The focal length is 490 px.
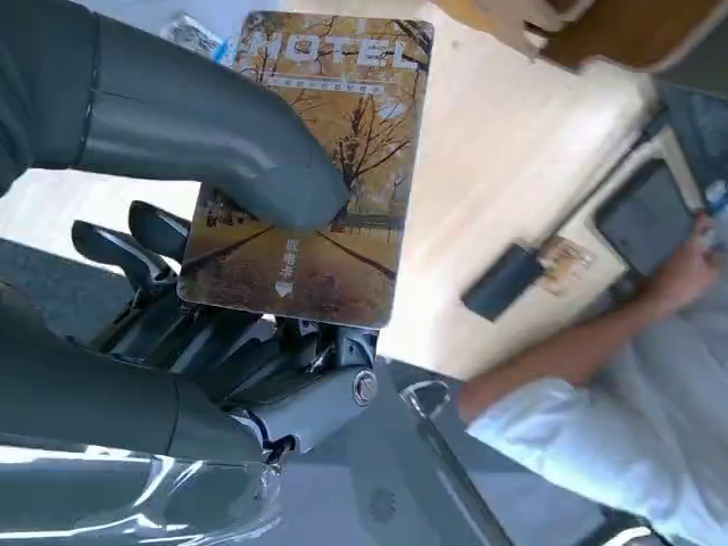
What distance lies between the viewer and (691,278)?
0.512 m

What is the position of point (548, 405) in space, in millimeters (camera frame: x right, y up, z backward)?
(174, -125, -475)

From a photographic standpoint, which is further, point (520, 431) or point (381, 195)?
point (520, 431)

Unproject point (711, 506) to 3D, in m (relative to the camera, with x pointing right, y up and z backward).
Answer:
(0.310, -0.210, -0.456)

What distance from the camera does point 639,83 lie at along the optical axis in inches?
14.18

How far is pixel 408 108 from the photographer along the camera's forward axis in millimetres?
122

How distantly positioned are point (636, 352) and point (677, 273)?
91 mm

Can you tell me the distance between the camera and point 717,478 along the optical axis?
1.528ft

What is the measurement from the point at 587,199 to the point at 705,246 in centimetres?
19.7

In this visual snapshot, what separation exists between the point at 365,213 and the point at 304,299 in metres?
0.025

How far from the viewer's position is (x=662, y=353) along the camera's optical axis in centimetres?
53.3

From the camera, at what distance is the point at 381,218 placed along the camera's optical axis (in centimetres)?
11.8

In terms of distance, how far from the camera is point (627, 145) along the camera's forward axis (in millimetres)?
398

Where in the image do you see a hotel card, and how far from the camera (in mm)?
(379, 171), 120 mm

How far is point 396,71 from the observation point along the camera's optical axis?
124 mm

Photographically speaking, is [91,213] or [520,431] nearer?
[91,213]

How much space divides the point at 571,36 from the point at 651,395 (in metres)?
0.442

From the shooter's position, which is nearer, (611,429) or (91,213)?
(91,213)
